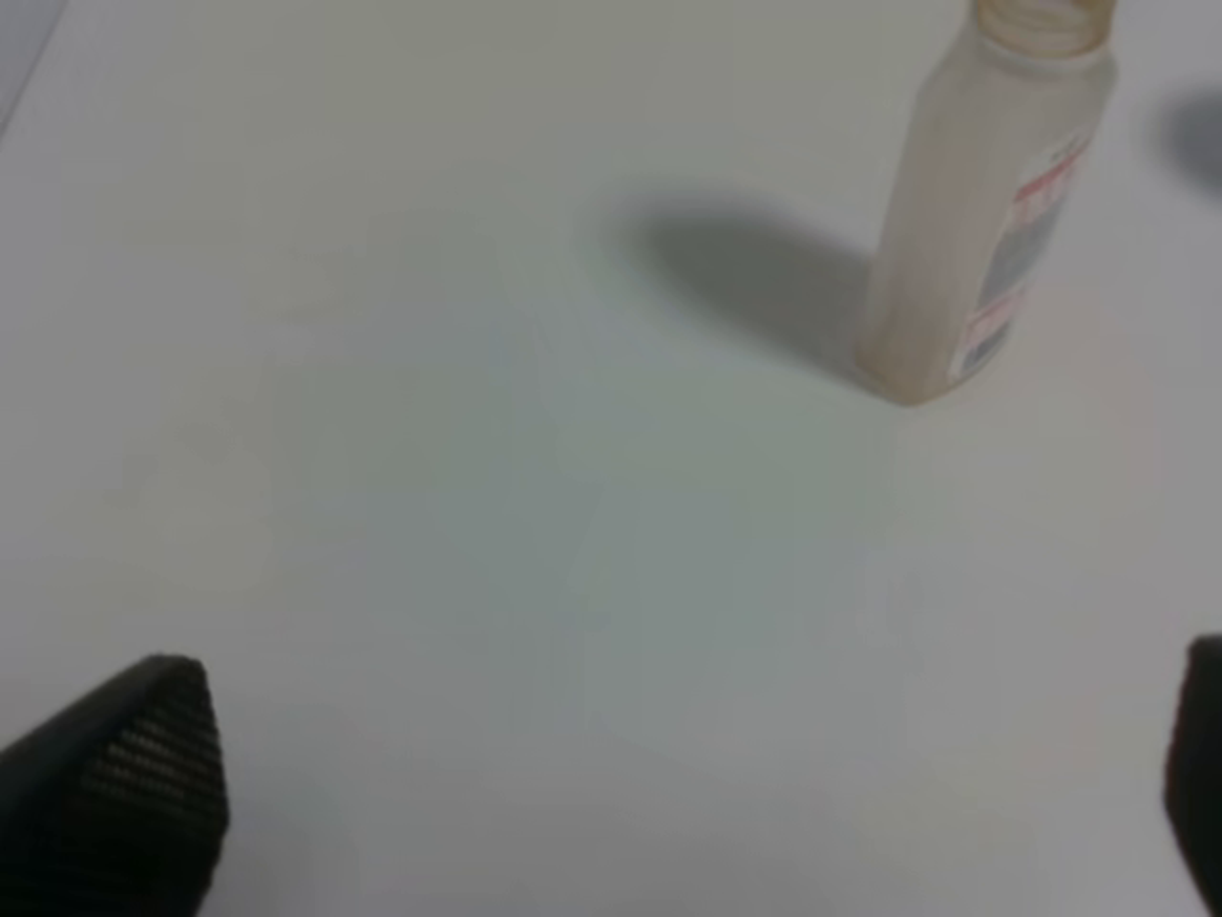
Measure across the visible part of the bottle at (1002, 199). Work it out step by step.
Real size ≈ 5.4 cm
Edges: (902, 157), (1057, 222)
Size in the image = √((1057 − 902)² + (222 − 157)²) = 168 px
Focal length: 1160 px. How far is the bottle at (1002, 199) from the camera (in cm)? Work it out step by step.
Depth = focal length × real size / size in the image = 1160 × 5.4 / 168 = 37.3 cm
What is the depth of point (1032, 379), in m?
0.423
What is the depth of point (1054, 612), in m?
0.360
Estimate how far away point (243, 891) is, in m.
0.303
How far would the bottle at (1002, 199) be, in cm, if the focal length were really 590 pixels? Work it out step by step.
Depth = focal length × real size / size in the image = 590 × 5.4 / 168 = 19.0 cm
